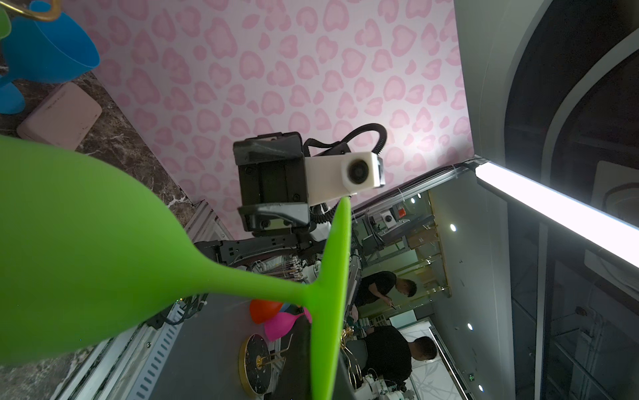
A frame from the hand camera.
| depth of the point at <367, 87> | 69.2 centimetres. |
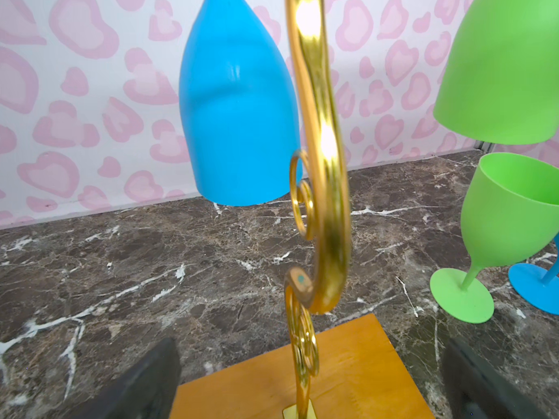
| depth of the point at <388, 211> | 45.2 centimetres. |
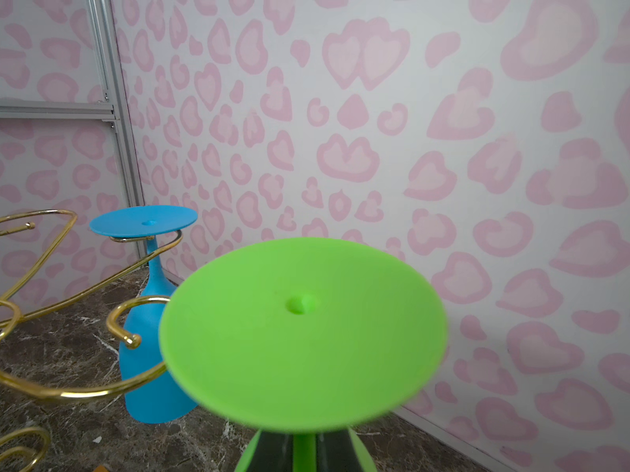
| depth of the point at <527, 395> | 37.7 centimetres. |
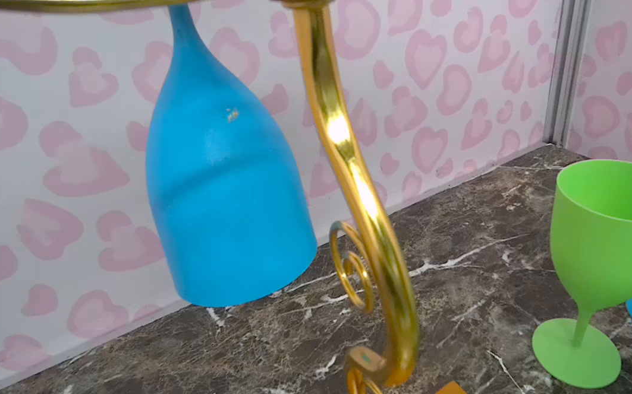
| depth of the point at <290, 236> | 19.0 centimetres. |
